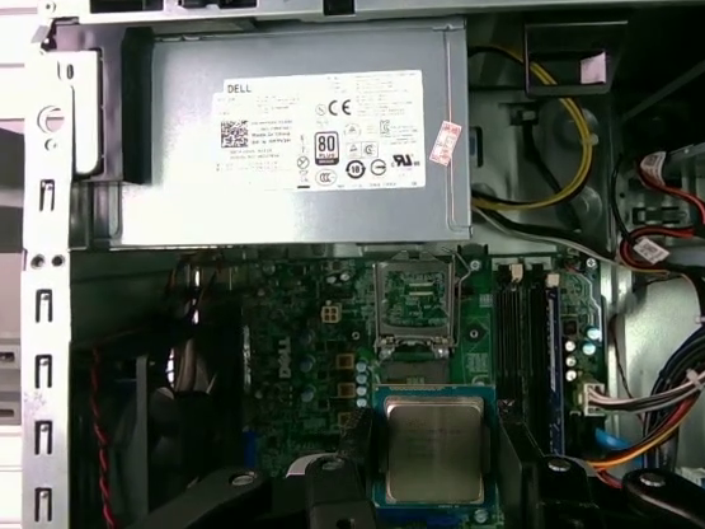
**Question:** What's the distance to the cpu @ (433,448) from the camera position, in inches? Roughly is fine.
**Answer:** 6 inches

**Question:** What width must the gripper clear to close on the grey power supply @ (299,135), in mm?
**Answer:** 78 millimeters

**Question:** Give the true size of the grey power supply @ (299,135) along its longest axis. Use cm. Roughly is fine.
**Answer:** 12 centimeters

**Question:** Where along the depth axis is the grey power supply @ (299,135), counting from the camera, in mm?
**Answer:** 183 millimeters

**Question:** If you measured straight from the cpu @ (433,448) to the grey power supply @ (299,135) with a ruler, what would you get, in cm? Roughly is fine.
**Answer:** 12 centimeters

